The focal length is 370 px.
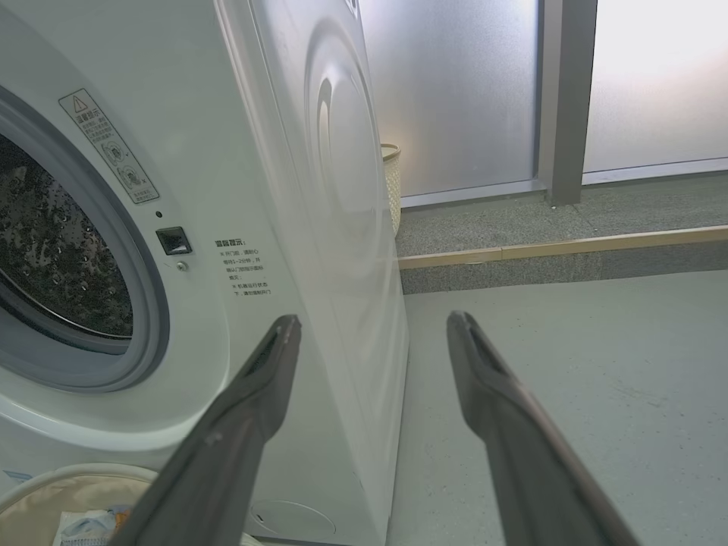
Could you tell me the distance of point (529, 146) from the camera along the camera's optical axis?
115.0 cm

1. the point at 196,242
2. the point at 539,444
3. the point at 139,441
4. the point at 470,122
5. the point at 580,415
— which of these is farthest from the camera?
the point at 470,122

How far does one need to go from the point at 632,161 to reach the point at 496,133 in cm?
42.3

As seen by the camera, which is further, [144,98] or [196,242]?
[196,242]

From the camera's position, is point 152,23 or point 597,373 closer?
point 152,23

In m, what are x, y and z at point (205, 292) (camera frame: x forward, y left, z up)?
(0.319, 0.133, -0.016)

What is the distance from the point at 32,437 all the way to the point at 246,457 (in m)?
0.596

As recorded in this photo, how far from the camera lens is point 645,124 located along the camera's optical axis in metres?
1.048

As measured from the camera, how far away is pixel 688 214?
35.92 inches

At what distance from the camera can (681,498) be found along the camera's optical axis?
0.488 meters

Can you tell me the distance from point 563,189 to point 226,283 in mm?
1077

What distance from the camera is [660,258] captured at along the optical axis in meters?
0.899

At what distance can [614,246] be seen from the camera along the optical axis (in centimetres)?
90.5

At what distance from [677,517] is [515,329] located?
441mm

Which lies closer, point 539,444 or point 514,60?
point 539,444

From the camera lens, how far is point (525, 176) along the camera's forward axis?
119.8 centimetres

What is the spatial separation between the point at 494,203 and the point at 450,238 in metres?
0.262

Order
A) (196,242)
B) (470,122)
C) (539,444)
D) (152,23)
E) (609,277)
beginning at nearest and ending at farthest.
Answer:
(539,444), (152,23), (196,242), (609,277), (470,122)

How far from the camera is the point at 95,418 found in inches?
18.20

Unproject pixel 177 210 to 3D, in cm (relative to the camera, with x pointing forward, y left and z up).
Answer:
(28.3, 14.0, 4.7)

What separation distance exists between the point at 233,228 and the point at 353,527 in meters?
0.402

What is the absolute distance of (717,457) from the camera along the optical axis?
52.2 centimetres

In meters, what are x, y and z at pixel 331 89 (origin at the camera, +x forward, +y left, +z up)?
(0.378, 0.033, 0.186)
